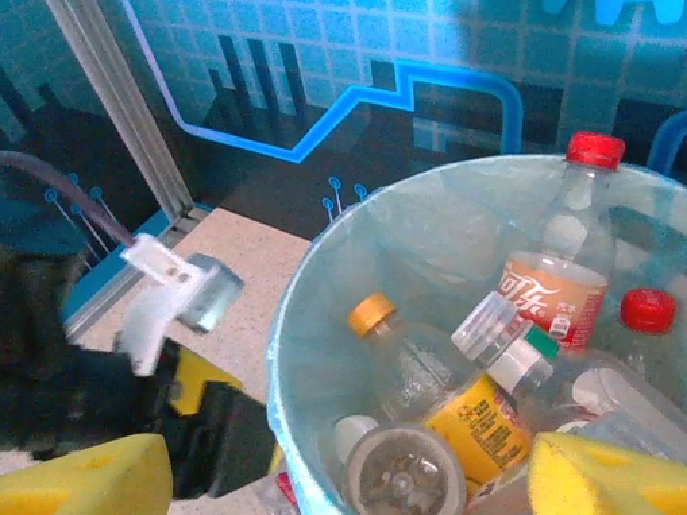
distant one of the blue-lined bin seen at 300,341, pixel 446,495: The blue-lined bin seen at 300,341
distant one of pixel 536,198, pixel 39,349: Pixel 536,198
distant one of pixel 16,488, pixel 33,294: Pixel 33,294
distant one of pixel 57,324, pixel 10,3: Pixel 10,3
